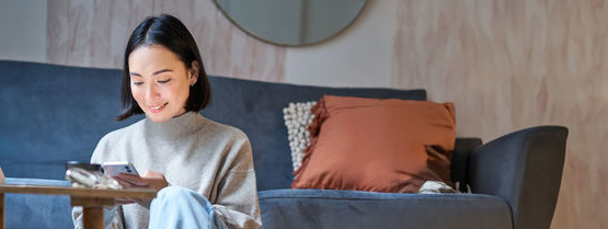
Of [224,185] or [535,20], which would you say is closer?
[224,185]

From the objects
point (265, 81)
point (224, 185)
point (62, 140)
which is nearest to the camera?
point (224, 185)

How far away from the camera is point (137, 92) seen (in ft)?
4.60

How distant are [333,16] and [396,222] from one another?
1.30 metres

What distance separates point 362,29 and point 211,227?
2029mm

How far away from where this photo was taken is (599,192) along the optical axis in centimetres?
307

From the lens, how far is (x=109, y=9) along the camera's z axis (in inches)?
107

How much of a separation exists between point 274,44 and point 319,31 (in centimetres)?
20

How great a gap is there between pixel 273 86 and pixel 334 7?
0.58 meters

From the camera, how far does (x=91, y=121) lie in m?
2.28

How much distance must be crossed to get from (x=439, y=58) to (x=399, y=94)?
450mm

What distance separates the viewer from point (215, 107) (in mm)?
2419

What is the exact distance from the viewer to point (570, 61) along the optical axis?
308 cm

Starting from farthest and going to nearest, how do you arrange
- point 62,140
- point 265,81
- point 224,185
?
point 265,81 → point 62,140 → point 224,185

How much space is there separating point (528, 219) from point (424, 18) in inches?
52.3

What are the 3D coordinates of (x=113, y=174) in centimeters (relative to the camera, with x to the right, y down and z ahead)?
(-29, 9, 104)

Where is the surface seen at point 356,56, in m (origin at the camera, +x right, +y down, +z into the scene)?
(0.22, -0.25, 2.98)

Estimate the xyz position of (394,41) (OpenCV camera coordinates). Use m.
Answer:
(0.39, -0.32, 3.02)

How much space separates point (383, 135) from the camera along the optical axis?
2334mm

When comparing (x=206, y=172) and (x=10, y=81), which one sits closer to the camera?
(x=206, y=172)

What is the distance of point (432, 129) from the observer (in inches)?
94.2

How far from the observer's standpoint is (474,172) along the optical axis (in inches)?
90.1

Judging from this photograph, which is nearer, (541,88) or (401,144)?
(401,144)
